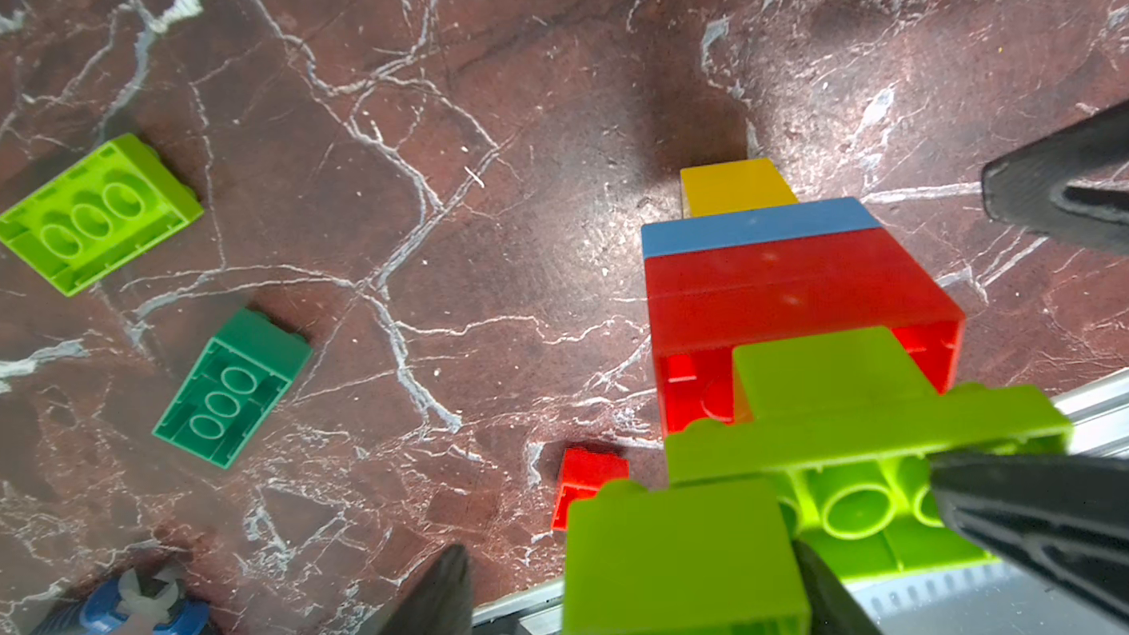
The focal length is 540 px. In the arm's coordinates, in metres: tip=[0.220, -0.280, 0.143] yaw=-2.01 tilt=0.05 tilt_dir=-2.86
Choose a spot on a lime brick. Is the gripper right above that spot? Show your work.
Lime brick: at (117, 204)
Going straight down, the gripper lands at: (625, 565)
Gap right in the picture ≈ -0.173 m
Gap up in the picture ≈ 0.016 m
Picture right, in the arm's axes = (cos(yaw), sin(yaw)) = (cos(-2.01), sin(-2.01)) = (-0.425, -0.905)
Picture up, in the arm's axes = (-sin(yaw), cos(yaw)) = (0.905, -0.425)
Move = gap right · picture right + gap up · picture up = -0.173 · (-0.425, -0.905) + 0.016 · (0.905, -0.425) = (0.088, 0.150) m
Target = tip + move = (0.220, -0.280) + (0.088, 0.150) = (0.308, -0.130) m
Distance to move = √(0.088² + 0.150²) = 0.174 m
Lined up (within 0.02 m)? 0.174 ≥ 0.02, so no
